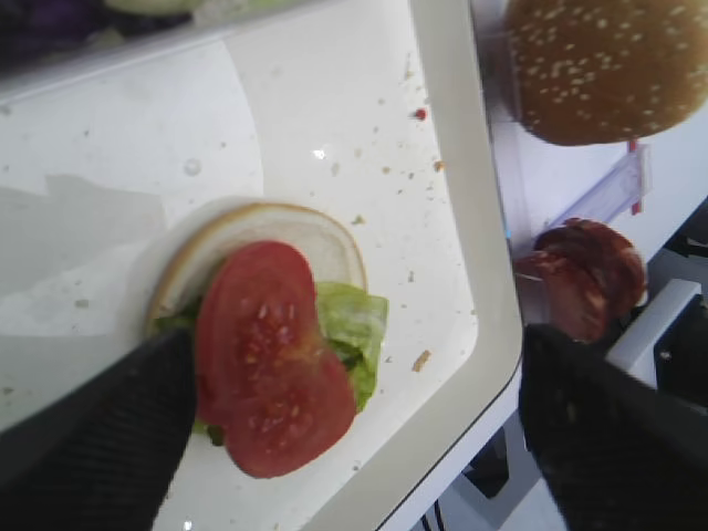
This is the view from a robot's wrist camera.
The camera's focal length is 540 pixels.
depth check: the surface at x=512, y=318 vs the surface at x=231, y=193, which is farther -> surface at x=512, y=318
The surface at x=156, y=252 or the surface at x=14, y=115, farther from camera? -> surface at x=156, y=252
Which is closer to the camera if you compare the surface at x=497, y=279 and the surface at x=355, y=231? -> surface at x=355, y=231
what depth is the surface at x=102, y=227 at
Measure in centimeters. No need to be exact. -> 17
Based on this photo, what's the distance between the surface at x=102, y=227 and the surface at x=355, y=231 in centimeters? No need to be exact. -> 10
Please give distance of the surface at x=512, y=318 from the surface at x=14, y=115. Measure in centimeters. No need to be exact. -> 24
